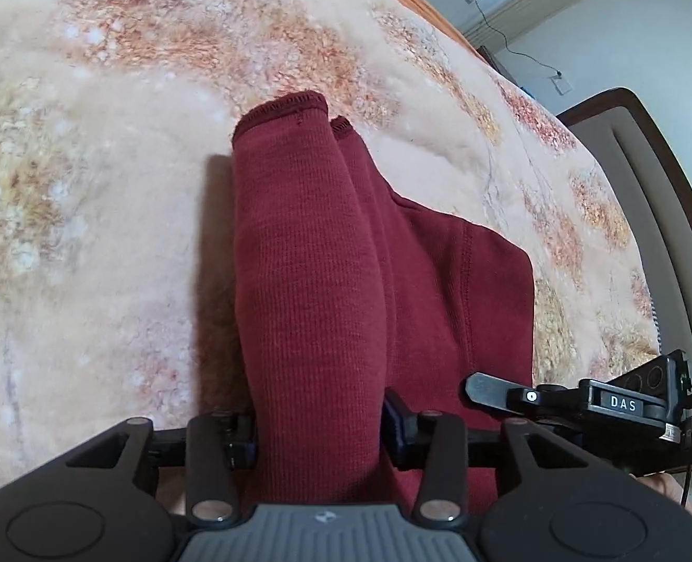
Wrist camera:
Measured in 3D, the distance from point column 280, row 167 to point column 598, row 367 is twenty-five inches.
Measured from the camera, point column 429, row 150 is fifteen inches away.
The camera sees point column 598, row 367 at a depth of twenty-two inches.
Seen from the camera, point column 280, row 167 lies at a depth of five inches.
